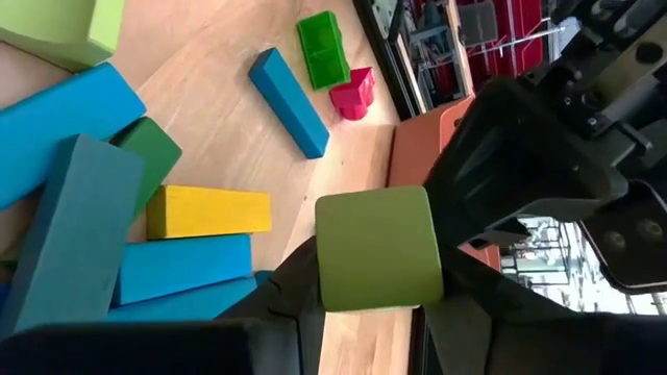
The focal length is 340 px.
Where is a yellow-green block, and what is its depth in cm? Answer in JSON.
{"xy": [66, 30], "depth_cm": 12.3}
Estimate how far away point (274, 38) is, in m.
0.273
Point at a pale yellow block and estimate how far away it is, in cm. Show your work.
Location: (191, 211)
Opposite edges: (207, 188), (209, 234)
Span in the image = √((209 − 207)² + (234 − 188)²) = 46 px
True span ≈ 2.4 cm
Depth = focal length × true span / span in the image = 340 × 2.4 / 46 = 17.7 cm
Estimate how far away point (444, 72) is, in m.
3.876
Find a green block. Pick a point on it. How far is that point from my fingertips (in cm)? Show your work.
Where the fingertips would meet: at (369, 246), depth ≈ 10.9 cm
Green block: at (378, 256), depth ≈ 8.3 cm
Ahead = object depth − fingertip depth = 8.3 − 10.9 = -2.6 cm
Right of the fingertips ≈ 0.0 cm
Down from the fingertips ≈ -0.2 cm
Distance = √(ahead² + right² + down²) = √((-2.6)² + 0.0² + (-0.2)²) = 2.6 cm
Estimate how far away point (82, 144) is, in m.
0.115
